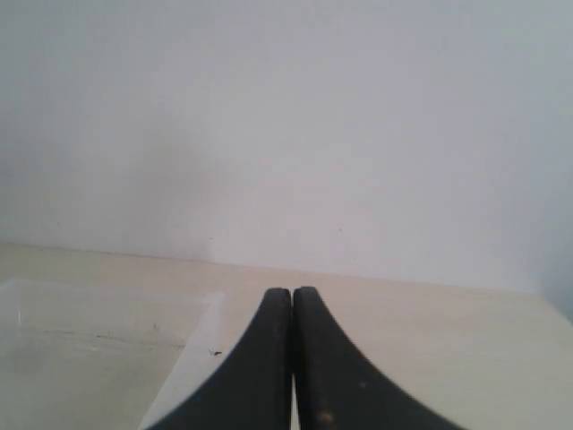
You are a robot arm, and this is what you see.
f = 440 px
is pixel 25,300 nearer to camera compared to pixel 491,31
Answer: yes
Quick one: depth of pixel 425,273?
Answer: 71.8 centimeters
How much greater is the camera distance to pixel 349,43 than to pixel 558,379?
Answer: 9.0 centimeters
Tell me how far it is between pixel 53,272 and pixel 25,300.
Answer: 15.8 centimeters
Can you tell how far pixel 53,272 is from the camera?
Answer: 65.6 centimeters
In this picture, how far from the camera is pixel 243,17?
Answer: 60.5 centimeters
